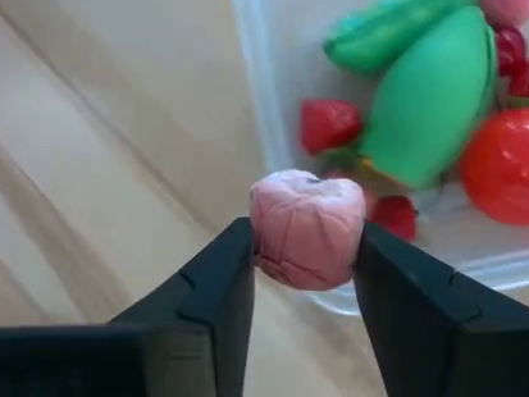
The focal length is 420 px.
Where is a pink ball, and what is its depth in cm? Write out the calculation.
Position in the image: (308, 228)
Endpoints: (295, 288), (315, 176)
Apparent size = √((315 - 295)² + (288 - 176)²) = 114 px
Actual size ≈ 2.7 cm
Distance from the camera = focal length · actual size / apparent size = 420 · 2.7 / 114 = 9.9 cm
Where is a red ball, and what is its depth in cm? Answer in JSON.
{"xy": [527, 167], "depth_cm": 18.1}
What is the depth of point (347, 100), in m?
0.239
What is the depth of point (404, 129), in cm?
18.7
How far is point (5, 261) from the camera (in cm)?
24.6
